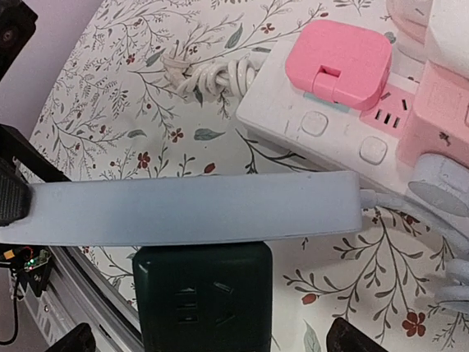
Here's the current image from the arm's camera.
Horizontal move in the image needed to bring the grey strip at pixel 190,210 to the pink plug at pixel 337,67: right.
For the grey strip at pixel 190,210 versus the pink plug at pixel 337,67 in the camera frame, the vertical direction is down.
